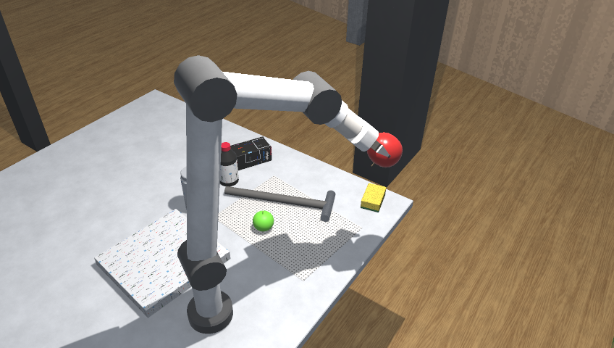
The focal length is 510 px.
I'm wondering how far the sponge at 373,197 is from the bottle at 228,166. 0.44m.
I'm wondering how far the box at 151,263 is from the hammer at 287,199. 0.43m.
I'm wondering how far the surface at 434,228 is from the surface at 177,296. 1.60m.
I'm wondering how far the surface at 234,134 is from the surface at 232,177. 0.28m.
I'm wondering how far the surface at 277,196 is from the surface at 160,285. 0.43m.
depth of the sponge at 373,197 1.50m.
Tell me the distance from the camera to the hammer at 287,199. 1.50m.
Guess how far the box at 151,263 is from the lens. 1.29m.
